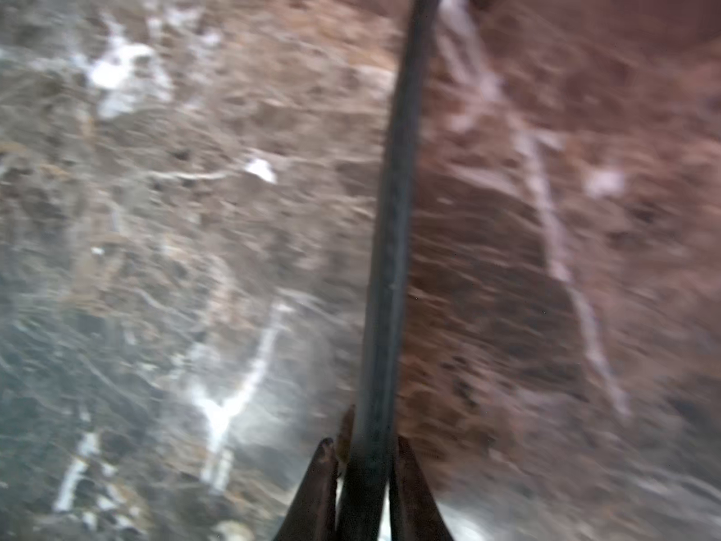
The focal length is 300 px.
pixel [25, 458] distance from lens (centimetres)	12.2
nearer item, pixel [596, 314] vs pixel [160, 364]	pixel [596, 314]
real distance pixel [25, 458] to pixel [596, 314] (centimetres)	21.5
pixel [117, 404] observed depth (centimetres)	11.3
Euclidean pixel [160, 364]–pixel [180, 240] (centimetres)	4.3
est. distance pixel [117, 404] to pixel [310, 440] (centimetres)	7.6
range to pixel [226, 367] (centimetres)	10.5
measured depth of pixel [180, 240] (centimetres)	10.6
